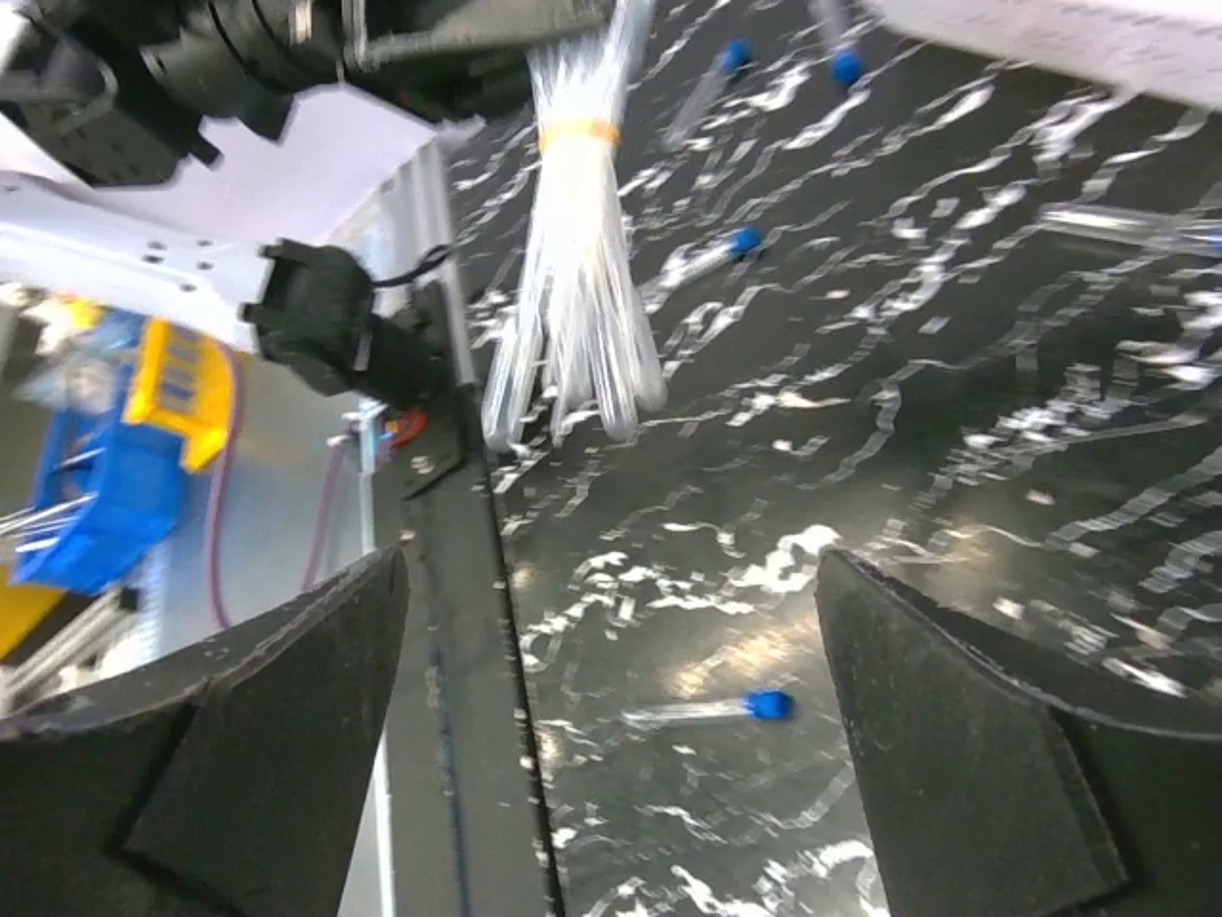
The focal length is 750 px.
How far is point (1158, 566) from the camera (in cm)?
28.1
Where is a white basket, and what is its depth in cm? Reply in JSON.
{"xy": [1142, 46], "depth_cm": 30.5}
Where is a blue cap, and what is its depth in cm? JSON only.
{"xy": [766, 705], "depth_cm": 34.3}
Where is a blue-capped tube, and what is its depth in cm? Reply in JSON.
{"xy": [736, 56], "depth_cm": 51.9}
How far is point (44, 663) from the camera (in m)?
0.87
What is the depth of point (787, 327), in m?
0.42
